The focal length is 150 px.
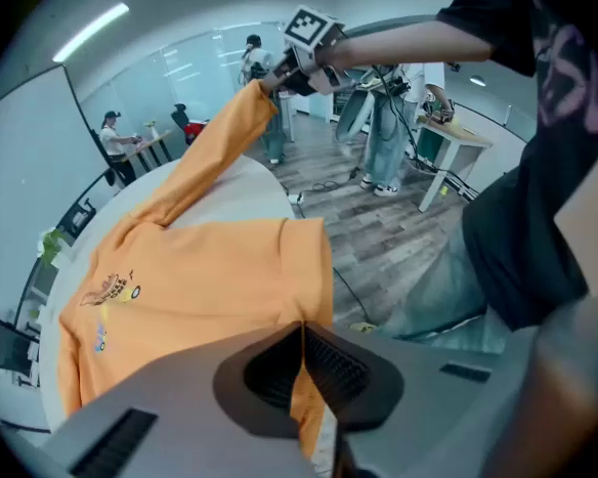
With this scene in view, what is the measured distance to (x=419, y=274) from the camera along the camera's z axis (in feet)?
2.79

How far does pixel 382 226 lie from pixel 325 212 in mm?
475

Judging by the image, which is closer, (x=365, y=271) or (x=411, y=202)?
(x=365, y=271)

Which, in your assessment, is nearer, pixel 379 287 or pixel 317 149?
pixel 379 287

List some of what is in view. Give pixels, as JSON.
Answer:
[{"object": "orange cloth", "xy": [197, 280]}]

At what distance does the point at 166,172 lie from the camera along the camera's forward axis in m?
0.40

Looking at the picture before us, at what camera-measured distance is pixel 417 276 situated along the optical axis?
0.84m

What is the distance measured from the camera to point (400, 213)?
1.19 m

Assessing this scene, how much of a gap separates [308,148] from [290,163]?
0.54 m

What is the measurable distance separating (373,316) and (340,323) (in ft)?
0.63

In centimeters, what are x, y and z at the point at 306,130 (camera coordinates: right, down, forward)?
(15.7, -226.0, 285.7)

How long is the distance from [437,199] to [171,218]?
202.7 centimetres

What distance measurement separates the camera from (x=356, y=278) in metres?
0.90

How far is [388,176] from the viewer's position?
1203 millimetres

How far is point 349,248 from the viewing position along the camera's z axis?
1.04 m

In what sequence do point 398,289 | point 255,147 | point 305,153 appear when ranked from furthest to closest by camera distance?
1. point 255,147
2. point 305,153
3. point 398,289

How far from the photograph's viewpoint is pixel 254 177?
26.9cm

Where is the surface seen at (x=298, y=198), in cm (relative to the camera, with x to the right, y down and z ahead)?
(-0.5, -36.9, 136.6)
